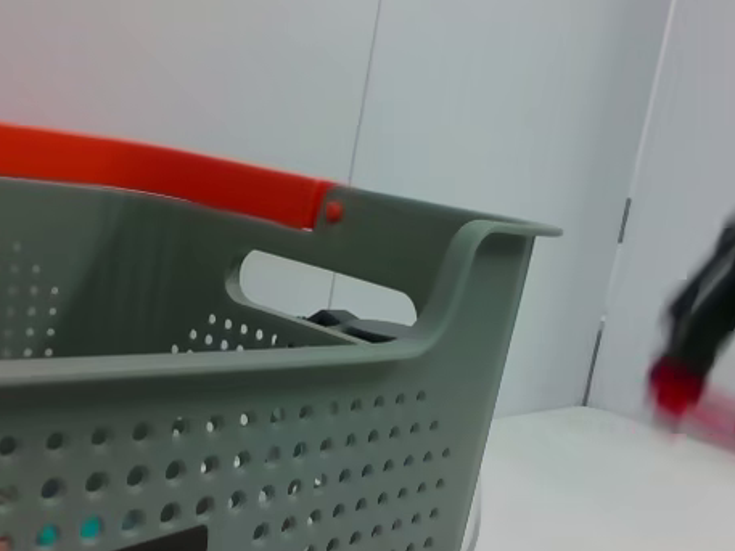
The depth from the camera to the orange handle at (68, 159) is forty-six centimetres.
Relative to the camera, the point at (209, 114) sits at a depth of fifty-six centimetres.
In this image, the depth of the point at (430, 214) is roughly thirty-nine centimetres.
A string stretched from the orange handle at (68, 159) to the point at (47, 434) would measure twenty-nine centimetres.
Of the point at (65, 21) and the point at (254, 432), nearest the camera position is the point at (254, 432).
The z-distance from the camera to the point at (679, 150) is ninety-four centimetres.
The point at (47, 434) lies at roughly nineteen centimetres from the camera.
